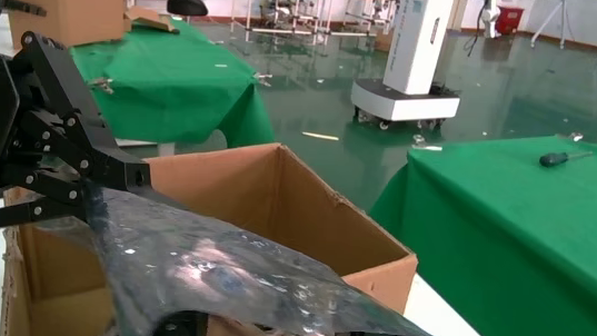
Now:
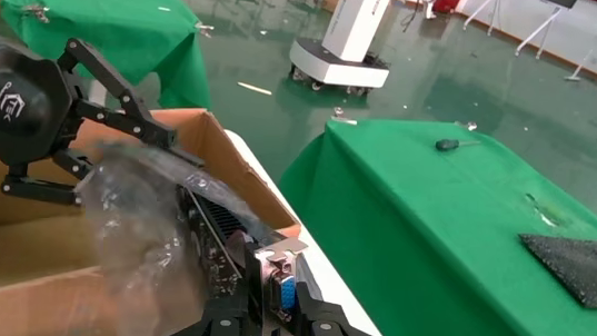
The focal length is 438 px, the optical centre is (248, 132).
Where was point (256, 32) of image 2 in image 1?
[312, 83]
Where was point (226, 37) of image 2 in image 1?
[283, 92]
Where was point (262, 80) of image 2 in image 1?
[327, 128]
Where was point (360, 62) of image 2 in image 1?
[427, 94]
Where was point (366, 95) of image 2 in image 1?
[439, 127]
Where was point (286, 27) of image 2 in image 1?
[342, 73]
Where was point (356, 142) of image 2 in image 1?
[446, 168]
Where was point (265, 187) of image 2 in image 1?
[362, 217]
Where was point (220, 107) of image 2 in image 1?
hidden
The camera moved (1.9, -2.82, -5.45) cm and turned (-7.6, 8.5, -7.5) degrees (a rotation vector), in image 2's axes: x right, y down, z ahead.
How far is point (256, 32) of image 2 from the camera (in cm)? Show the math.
Same point in image 1: (312, 83)
Lens distortion: small
Corrected for the turn = (312, 83) rotated by (7.6, -8.5, 7.5) degrees = (257, 29)
Disparity in y = 29 - 32 = -3 px, too small to triangulate
Estimated depth ≈ 403.5 cm
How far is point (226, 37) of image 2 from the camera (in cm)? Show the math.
Same point in image 1: (283, 92)
Lens distortion: small
Corrected for the turn = (283, 92) rotated by (7.6, -8.5, 7.5) degrees = (227, 33)
Disparity in y = 33 - 37 = -4 px, too small to triangulate
Estimated depth ≈ 369.0 cm
